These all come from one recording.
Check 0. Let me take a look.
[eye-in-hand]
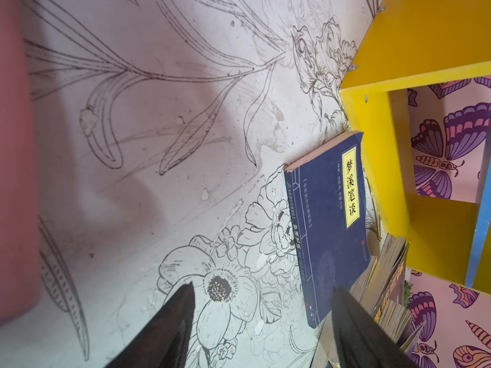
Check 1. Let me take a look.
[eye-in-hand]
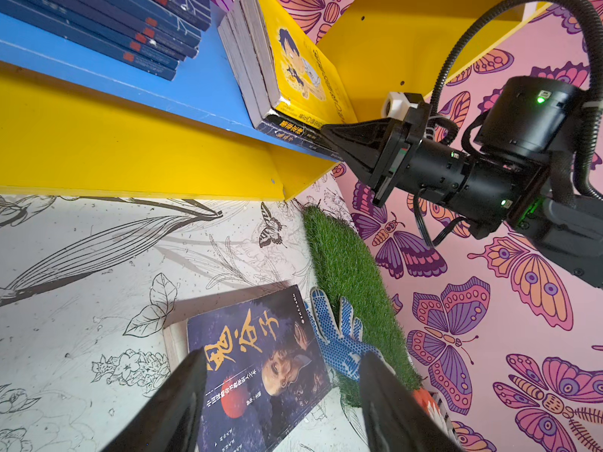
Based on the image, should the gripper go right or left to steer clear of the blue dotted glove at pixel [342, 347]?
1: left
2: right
1
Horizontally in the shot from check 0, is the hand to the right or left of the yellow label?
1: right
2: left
2
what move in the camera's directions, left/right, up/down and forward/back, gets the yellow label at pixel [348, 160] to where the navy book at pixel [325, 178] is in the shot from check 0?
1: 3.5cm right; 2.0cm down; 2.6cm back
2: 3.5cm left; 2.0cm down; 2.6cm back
2
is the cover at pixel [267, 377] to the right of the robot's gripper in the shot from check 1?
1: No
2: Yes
1
